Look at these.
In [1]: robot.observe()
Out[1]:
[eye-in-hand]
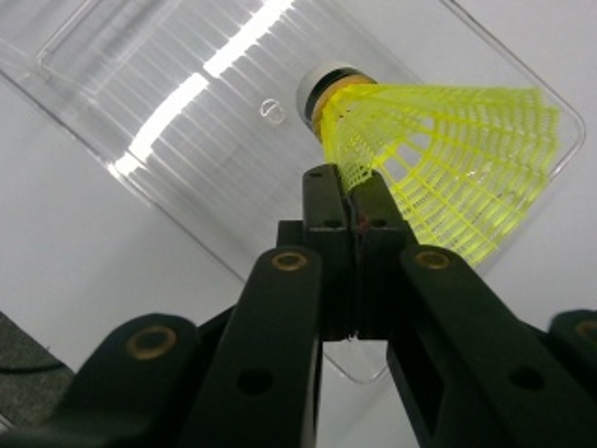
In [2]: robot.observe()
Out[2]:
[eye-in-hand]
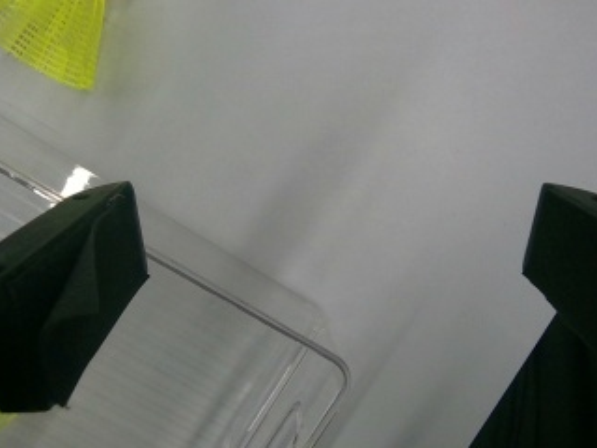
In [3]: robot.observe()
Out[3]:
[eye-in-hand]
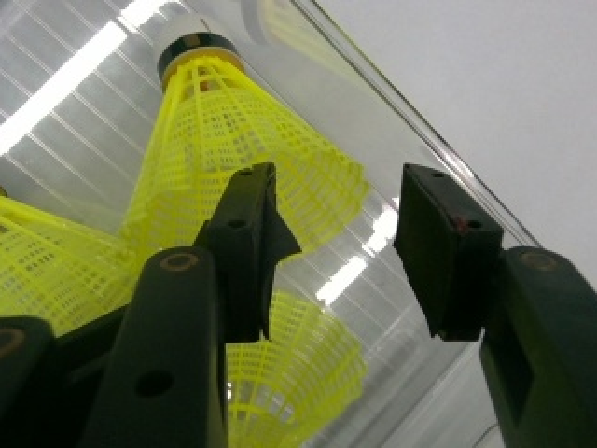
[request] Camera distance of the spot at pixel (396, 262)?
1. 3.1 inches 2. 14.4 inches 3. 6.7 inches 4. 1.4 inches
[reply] 3
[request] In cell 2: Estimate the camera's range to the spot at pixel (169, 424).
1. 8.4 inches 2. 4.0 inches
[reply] 1
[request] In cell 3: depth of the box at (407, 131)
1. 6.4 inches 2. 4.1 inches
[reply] 1
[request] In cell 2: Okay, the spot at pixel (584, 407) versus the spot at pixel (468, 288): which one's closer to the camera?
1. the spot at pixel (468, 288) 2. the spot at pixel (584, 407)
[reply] 1
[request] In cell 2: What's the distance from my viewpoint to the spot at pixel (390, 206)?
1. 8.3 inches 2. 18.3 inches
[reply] 1
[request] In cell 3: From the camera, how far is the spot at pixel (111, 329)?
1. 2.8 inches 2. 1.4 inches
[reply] 1
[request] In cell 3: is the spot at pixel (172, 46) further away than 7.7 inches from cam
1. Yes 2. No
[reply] 2
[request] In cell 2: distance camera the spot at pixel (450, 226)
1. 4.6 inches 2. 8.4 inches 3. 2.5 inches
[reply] 2
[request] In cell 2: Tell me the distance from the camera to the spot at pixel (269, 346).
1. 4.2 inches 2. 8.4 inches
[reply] 2
